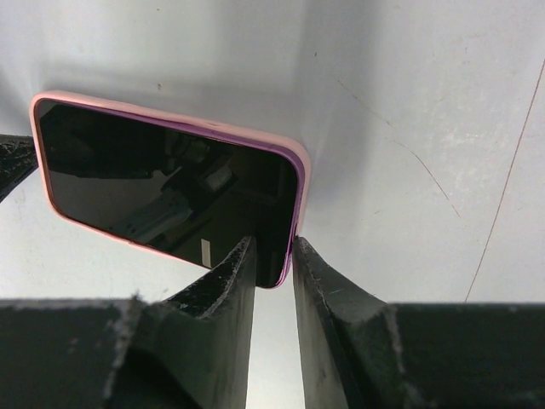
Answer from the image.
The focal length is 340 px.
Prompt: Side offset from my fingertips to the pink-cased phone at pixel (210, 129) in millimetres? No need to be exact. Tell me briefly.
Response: For the pink-cased phone at pixel (210, 129): 27 millimeters left.

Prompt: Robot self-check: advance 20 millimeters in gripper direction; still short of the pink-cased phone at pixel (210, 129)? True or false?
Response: true

